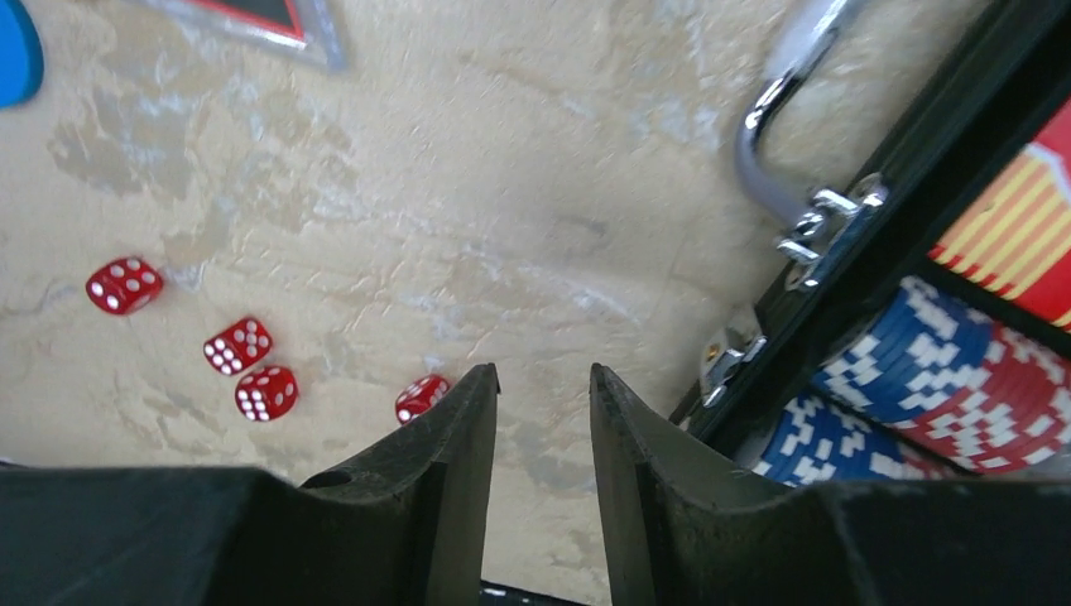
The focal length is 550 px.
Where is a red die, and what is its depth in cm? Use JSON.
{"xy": [124, 284], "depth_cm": 21.3}
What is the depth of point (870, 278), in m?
0.134
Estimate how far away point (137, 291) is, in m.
0.216
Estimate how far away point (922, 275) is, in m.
0.140
